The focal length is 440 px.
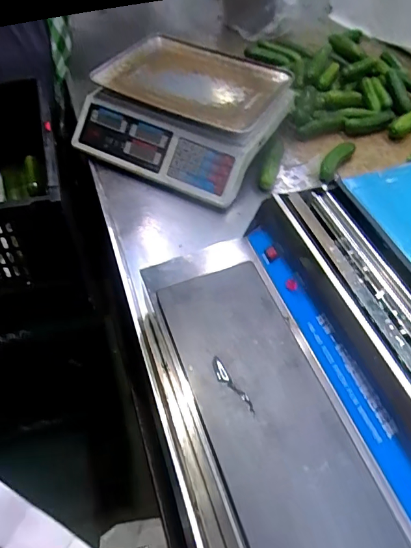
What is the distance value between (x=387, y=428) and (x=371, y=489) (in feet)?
0.20

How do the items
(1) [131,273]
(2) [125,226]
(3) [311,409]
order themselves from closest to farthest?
(3) [311,409] < (1) [131,273] < (2) [125,226]

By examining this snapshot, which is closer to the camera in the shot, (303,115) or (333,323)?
(333,323)

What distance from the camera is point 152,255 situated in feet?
2.43

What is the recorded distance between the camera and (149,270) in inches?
22.48

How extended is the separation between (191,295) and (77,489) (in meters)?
1.00

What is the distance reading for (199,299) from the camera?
20.36 inches

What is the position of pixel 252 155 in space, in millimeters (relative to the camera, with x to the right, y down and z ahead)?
(89, -223, 826)

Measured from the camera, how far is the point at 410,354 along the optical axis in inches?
16.21

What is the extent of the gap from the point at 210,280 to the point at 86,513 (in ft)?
3.31

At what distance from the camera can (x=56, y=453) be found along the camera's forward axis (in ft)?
4.14

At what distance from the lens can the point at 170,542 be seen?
1.16m

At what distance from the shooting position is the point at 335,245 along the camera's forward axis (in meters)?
0.49

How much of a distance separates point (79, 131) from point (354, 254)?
63.8 cm

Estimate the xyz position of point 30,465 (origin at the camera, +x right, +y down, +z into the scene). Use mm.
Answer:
(-494, 540, 1238)

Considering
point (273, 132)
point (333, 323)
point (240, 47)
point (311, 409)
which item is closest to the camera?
point (311, 409)

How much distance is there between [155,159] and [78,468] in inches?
36.51

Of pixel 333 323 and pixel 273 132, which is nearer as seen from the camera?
pixel 333 323

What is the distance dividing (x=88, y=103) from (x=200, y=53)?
0.849ft

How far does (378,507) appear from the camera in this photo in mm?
371

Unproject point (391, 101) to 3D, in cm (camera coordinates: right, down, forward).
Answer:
(45.2, -42.0, 106.6)

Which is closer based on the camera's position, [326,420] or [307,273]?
[326,420]

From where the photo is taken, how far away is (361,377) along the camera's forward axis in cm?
44.0
